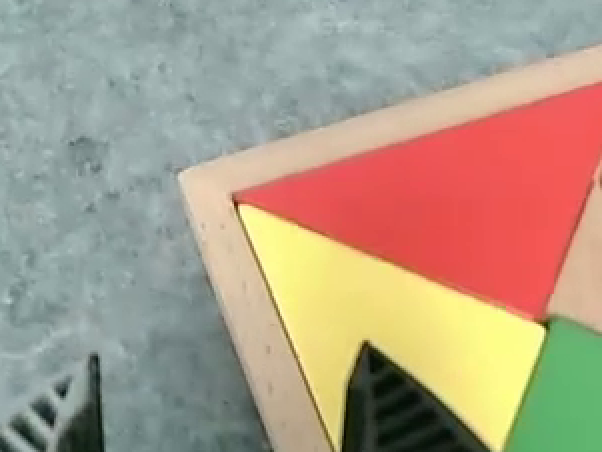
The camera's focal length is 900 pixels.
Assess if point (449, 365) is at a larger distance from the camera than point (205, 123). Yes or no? No.
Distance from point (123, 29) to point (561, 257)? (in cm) 12
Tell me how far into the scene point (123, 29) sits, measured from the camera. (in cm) 23
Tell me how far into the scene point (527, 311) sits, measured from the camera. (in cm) 19
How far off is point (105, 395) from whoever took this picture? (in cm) 19
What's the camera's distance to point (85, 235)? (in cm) 20
